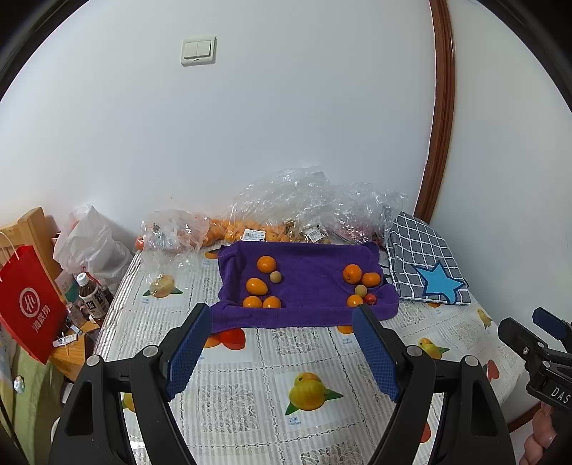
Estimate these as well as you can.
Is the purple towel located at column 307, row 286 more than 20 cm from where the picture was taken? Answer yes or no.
Yes.

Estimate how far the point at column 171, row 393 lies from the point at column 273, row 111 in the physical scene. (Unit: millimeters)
612 mm.

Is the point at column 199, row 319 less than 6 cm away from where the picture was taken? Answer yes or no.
No.

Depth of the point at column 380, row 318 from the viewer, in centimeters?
37.9 cm.

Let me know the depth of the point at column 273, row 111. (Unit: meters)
0.508 m.

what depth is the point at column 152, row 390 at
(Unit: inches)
2.0 in.

